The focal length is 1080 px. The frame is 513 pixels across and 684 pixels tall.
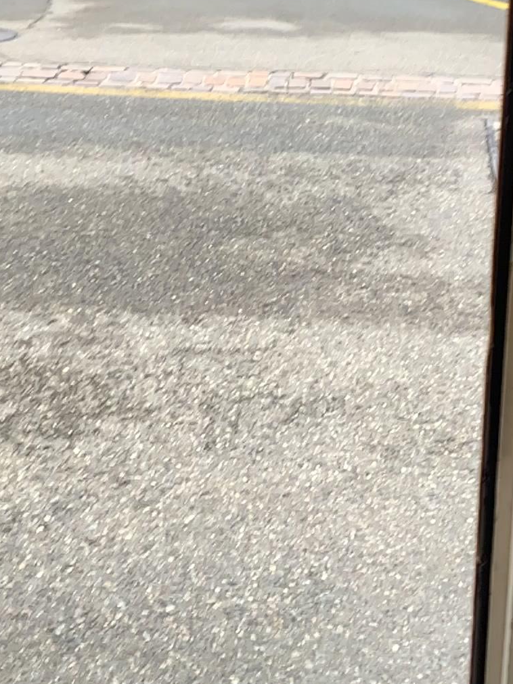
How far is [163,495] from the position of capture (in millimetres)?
2679

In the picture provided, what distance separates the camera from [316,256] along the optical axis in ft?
13.1

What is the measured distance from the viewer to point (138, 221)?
430 centimetres

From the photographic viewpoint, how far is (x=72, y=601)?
92.6 inches

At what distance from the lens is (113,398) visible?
10.1 ft

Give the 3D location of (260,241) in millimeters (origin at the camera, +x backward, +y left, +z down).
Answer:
(-4117, -14, -383)

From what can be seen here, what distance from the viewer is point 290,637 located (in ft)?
7.37

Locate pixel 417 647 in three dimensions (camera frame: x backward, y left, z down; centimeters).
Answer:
(-221, -33, 61)

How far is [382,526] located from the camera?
101 inches

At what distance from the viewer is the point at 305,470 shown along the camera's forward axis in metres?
2.76

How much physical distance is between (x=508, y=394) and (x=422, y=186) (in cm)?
391

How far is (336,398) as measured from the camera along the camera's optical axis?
3066 millimetres

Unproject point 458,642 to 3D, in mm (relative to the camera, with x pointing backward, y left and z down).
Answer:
(-2177, -402, 597)
